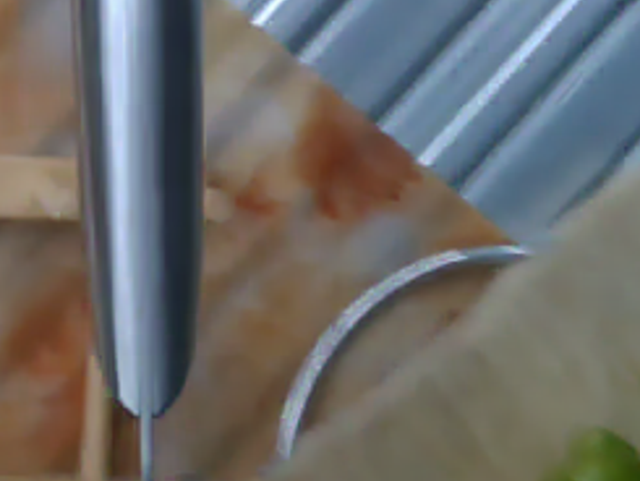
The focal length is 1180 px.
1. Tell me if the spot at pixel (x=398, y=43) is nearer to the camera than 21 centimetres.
No
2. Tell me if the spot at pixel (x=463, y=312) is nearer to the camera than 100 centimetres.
Yes
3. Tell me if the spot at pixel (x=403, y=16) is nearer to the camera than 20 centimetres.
No
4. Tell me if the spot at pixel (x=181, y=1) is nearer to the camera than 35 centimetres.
Yes
